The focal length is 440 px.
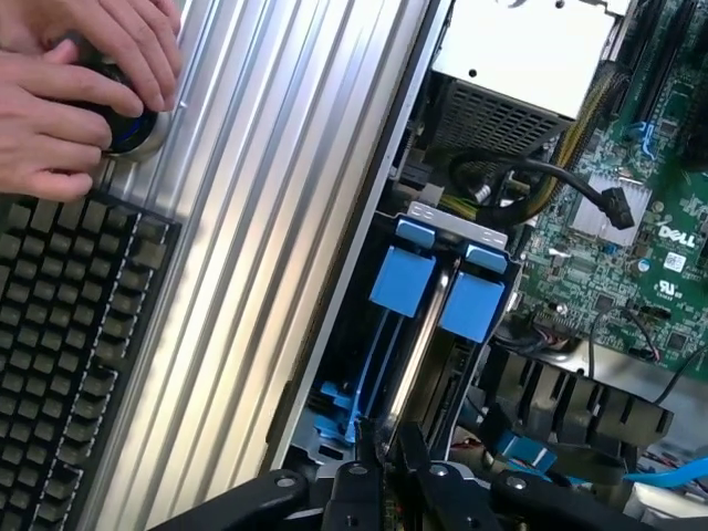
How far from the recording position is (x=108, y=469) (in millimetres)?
369

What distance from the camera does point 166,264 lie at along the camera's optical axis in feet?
1.148

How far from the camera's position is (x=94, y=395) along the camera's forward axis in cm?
33.7

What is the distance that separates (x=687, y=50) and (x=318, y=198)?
0.948ft

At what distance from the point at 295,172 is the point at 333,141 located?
0.039 meters

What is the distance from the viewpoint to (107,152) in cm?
34.3

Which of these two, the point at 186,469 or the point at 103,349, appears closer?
the point at 103,349

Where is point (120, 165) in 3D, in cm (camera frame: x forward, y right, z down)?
(36.0, -19.4, -8.8)

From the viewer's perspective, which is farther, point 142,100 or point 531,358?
point 142,100

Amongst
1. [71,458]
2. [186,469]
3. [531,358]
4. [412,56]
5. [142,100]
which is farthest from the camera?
[186,469]

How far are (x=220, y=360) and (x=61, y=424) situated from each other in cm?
13.1

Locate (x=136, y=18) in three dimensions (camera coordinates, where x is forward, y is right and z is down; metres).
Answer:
(0.291, -0.147, -0.171)

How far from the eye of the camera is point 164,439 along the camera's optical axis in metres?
0.367

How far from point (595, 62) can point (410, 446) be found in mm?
164

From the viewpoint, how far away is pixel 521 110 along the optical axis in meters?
0.181

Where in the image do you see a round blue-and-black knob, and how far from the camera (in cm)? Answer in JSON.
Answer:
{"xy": [134, 126], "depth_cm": 33.1}

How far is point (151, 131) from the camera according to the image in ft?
1.106

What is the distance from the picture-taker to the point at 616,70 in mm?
237
